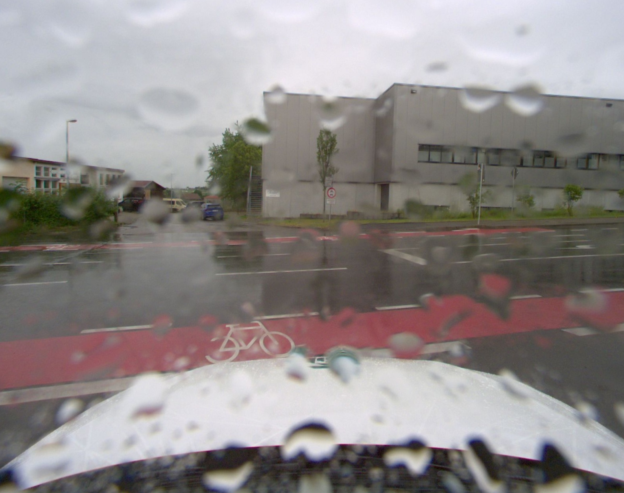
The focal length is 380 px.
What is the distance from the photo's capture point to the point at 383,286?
287 inches

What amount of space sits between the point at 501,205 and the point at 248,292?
29178mm

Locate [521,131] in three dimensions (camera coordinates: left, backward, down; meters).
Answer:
(-16.78, -29.61, -9.12)

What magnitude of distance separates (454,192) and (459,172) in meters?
1.56

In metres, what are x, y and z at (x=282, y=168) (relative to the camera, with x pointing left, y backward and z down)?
(2.57, -32.99, -6.79)

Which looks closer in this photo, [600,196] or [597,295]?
[597,295]

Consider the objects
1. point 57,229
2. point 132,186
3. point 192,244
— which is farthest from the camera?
point 132,186

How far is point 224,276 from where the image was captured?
27.4 ft

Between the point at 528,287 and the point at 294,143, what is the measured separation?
27.9 metres

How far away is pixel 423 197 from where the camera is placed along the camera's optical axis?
29.8 meters

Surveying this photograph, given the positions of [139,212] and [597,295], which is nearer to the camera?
[597,295]

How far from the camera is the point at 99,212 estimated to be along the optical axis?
2415cm

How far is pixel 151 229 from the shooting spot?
21852 mm

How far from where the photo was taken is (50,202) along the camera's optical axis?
20.7 meters

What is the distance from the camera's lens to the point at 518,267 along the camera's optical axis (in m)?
9.16

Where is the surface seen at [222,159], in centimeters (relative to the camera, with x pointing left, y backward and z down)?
(1782, -7501, -1708)

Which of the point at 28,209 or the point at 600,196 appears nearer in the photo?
the point at 28,209

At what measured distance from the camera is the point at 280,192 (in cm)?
3343

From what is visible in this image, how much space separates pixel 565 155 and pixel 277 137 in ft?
79.3

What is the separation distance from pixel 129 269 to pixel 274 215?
24.7 metres

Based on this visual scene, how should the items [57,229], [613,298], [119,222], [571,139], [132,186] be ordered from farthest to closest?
[132,186]
[571,139]
[119,222]
[57,229]
[613,298]

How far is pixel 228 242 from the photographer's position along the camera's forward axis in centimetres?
1511

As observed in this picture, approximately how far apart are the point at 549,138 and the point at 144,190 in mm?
50973
